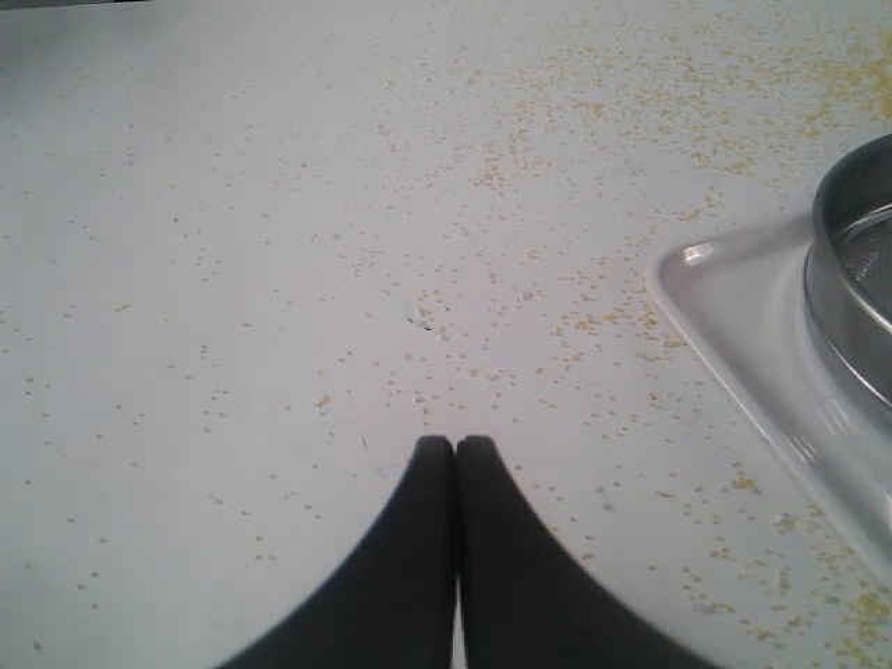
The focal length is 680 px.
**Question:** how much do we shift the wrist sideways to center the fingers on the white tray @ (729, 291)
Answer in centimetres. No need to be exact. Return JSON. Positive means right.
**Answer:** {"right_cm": 13}

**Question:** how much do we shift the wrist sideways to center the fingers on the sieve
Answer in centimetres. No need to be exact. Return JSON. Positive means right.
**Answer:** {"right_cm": 15}

